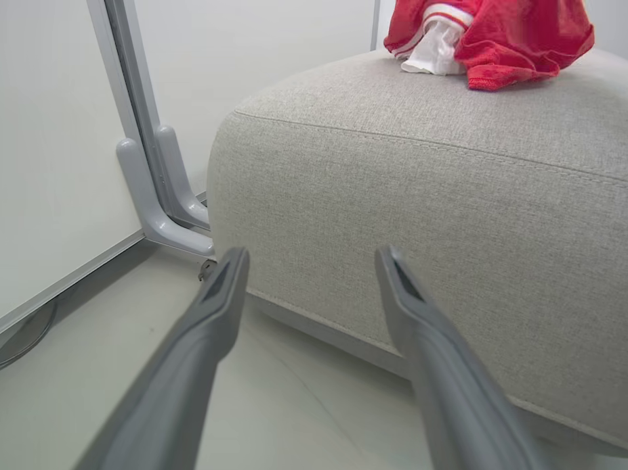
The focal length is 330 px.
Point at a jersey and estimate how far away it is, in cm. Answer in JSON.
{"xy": [497, 40], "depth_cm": 28.7}
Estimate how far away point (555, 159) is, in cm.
22.7
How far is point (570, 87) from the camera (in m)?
0.294
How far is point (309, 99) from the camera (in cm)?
32.6
